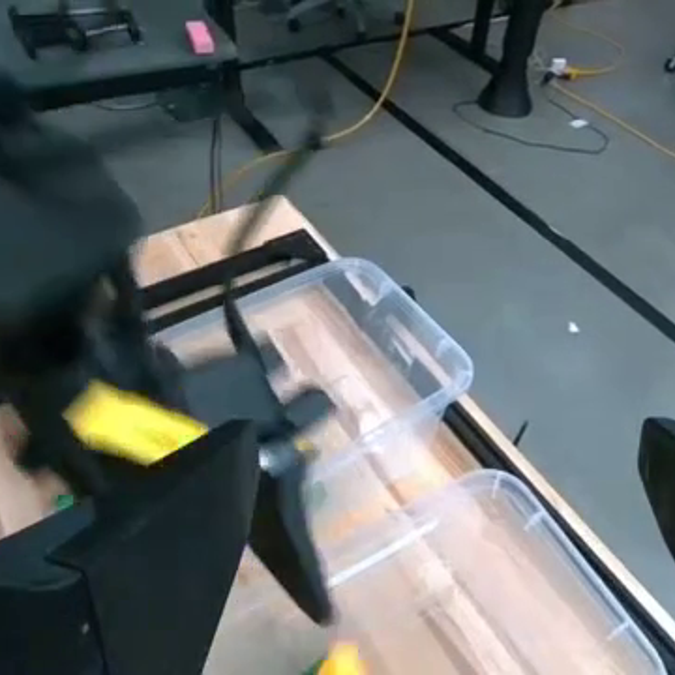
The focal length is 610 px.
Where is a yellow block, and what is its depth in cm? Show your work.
Location: (135, 422)
Edges: (123, 458), (144, 396)
Size in pixels = √((144 − 123)² + (458 − 396)²) = 65 px
True size ≈ 2.5 cm
Distance from the camera = focal length × true size ÷ size in pixels = 610 × 2.5 ÷ 65 = 23.5 cm
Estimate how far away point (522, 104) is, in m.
2.870
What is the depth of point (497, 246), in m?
2.240
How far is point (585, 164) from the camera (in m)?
2.682
